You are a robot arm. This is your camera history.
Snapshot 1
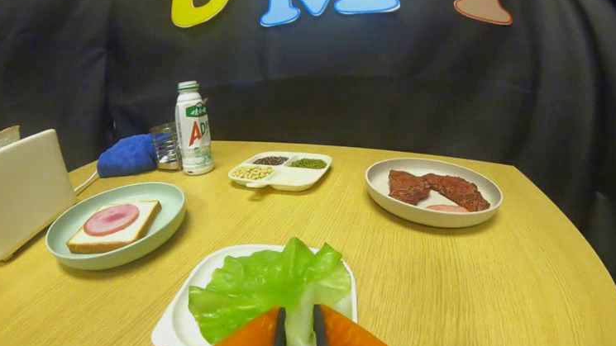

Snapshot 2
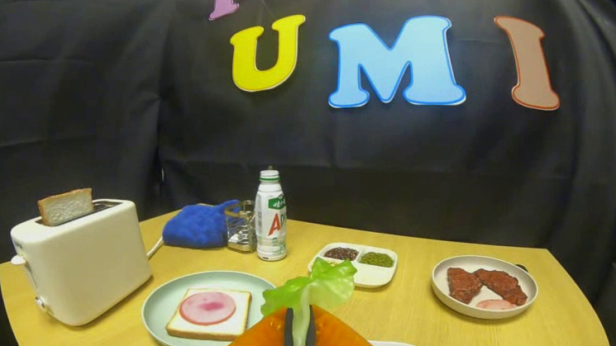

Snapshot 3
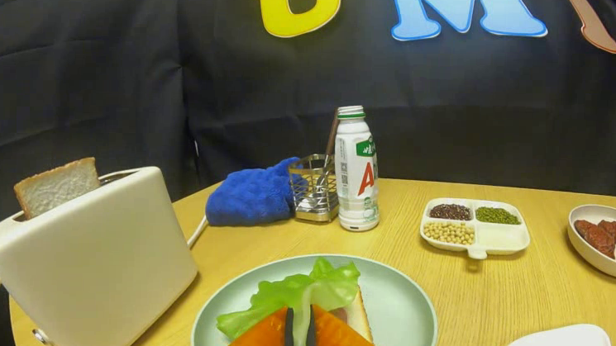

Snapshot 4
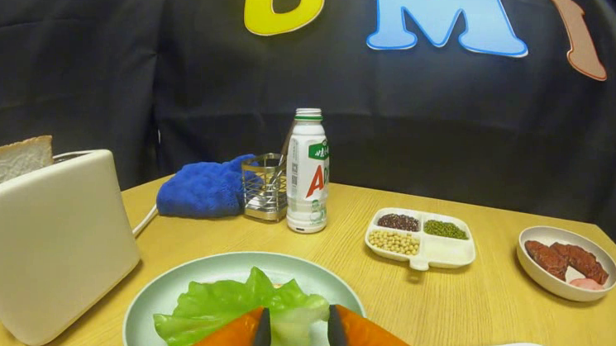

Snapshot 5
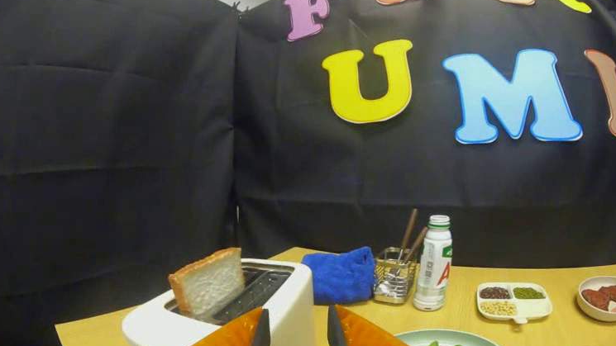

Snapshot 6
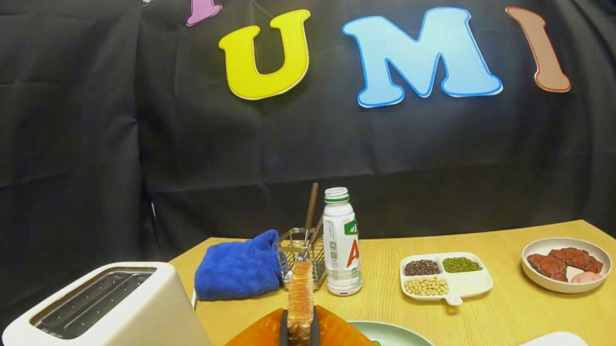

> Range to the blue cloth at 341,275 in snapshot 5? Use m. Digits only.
0.474
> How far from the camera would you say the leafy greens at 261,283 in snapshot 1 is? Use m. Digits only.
0.159
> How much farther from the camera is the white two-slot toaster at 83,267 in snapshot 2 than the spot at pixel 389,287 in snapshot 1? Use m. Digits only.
0.047
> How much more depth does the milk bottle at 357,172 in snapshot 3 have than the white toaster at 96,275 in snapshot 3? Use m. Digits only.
0.218
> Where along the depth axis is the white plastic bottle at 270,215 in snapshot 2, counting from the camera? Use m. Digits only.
0.518
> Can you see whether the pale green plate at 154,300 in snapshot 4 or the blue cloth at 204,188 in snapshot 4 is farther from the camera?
blue cloth
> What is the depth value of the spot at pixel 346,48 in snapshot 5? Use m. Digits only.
0.846
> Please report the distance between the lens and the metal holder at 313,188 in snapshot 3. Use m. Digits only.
0.436
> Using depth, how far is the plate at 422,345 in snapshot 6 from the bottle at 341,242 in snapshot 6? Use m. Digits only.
0.219
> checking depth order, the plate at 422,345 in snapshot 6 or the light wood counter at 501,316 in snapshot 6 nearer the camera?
plate
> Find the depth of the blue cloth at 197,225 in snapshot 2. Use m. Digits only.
0.564
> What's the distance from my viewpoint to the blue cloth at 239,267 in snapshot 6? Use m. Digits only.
0.430
